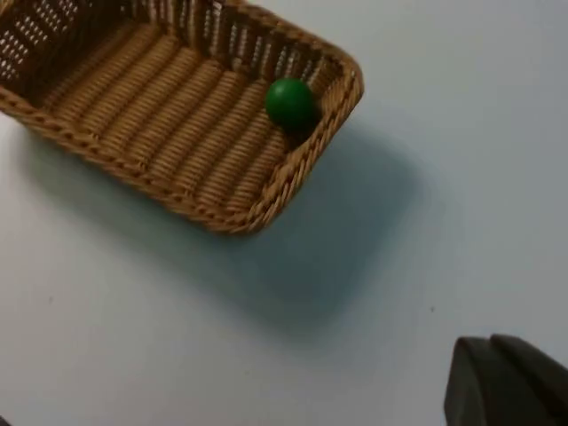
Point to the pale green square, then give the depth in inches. No pale green square visible.
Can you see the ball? Yes.
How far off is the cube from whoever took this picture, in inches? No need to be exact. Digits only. No cube visible.
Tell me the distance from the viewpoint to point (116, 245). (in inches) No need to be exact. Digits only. 17
